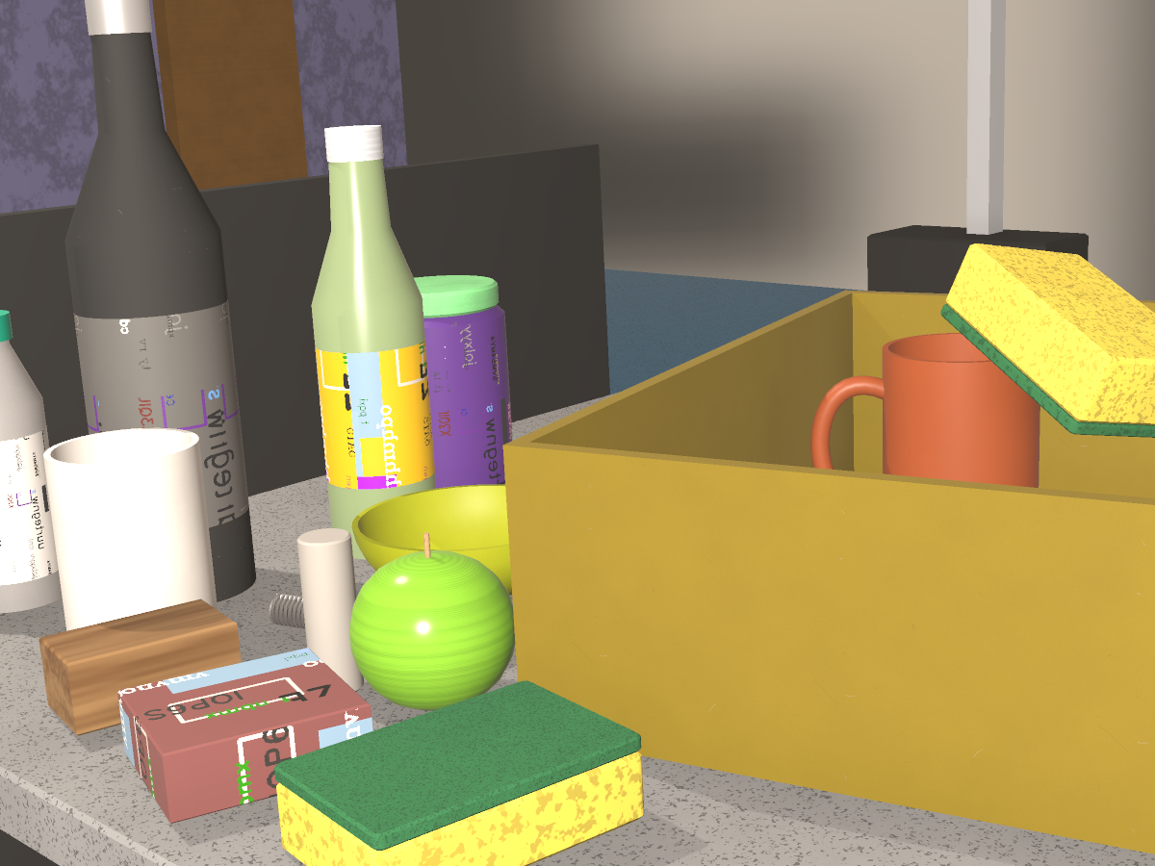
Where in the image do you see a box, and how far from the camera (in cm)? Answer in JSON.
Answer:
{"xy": [235, 728], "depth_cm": 60.1}

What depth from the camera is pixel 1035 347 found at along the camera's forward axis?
73.5 cm

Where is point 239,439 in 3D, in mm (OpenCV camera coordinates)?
(-175, 3, 832)

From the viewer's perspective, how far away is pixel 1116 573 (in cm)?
51.7

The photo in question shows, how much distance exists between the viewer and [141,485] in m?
0.71

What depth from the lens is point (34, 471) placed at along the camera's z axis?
82.0 centimetres

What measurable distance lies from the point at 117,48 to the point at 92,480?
215mm

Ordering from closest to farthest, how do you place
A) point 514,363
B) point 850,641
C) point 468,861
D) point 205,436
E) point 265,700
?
point 468,861
point 850,641
point 265,700
point 205,436
point 514,363

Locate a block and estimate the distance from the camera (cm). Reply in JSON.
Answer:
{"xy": [131, 658], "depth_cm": 67.6}

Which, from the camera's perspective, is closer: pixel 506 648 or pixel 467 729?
pixel 467 729

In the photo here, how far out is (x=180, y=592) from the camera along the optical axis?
0.73m

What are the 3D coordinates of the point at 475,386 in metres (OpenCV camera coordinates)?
(-0.061, -0.028, 0.974)

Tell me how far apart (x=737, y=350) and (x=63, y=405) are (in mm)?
578

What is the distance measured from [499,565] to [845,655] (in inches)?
9.43

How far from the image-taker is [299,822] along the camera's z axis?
0.55 meters

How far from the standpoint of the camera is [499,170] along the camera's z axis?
1.44 meters

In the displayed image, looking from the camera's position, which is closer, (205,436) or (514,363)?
(205,436)

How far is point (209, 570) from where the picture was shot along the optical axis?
75.4cm

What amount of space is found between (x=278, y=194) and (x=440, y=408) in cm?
37.9
